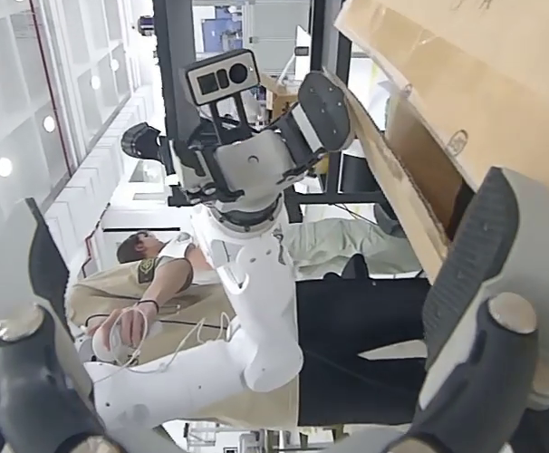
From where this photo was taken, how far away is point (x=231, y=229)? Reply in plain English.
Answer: The camera is separated from point (x=231, y=229) by 44.9 centimeters.
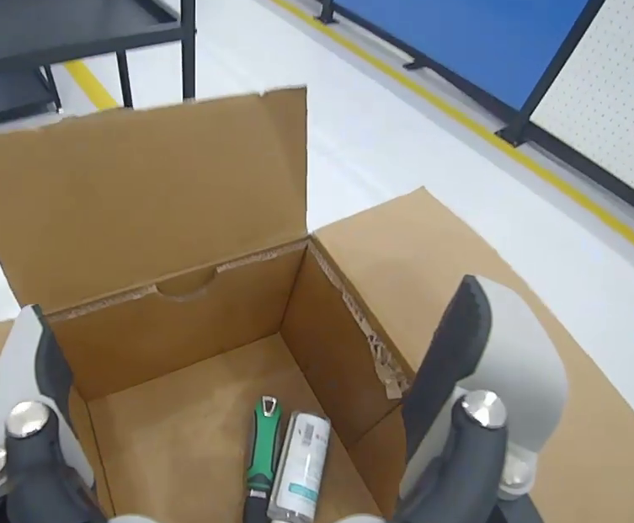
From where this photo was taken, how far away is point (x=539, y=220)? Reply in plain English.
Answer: The camera is separated from point (x=539, y=220) by 182.6 centimeters.
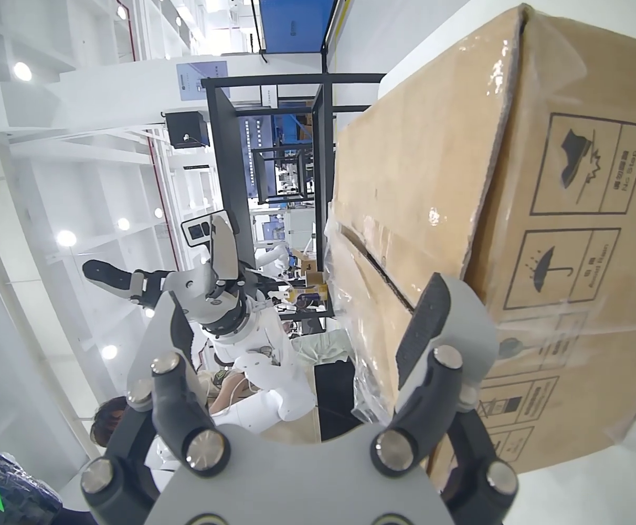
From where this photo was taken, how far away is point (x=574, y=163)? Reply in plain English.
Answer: The camera is separated from point (x=574, y=163) by 9.0 centimeters.
